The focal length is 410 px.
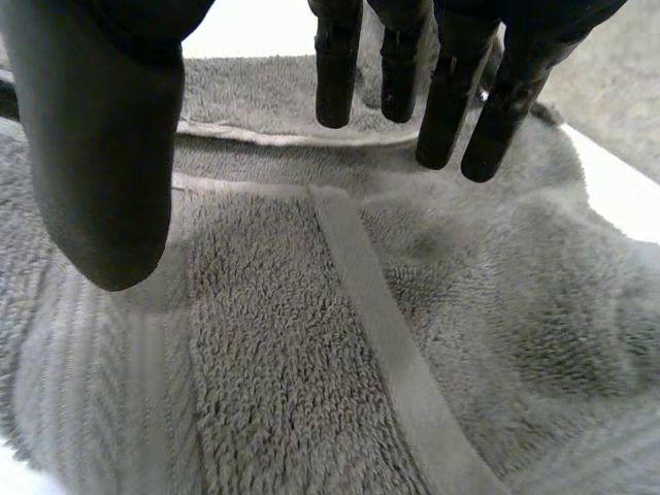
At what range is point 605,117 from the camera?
49.8cm

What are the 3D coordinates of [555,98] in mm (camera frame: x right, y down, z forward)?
(300, -191, 528)

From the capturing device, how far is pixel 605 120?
1.637ft

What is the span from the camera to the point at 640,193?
17.68 inches

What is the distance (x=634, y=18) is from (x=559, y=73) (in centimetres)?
8.7

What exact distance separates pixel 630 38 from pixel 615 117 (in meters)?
0.086

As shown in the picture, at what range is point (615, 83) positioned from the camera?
1.583ft

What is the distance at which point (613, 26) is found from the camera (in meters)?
0.469

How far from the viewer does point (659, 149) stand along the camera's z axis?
0.473m

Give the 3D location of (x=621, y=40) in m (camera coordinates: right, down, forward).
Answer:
(0.343, -0.237, 0.468)

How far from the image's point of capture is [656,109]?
0.464 meters

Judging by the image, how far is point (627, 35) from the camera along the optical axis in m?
0.463

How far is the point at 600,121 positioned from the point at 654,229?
0.174m

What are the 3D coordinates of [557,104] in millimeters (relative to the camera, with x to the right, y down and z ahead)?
(304, -183, 529)

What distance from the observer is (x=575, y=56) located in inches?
19.71
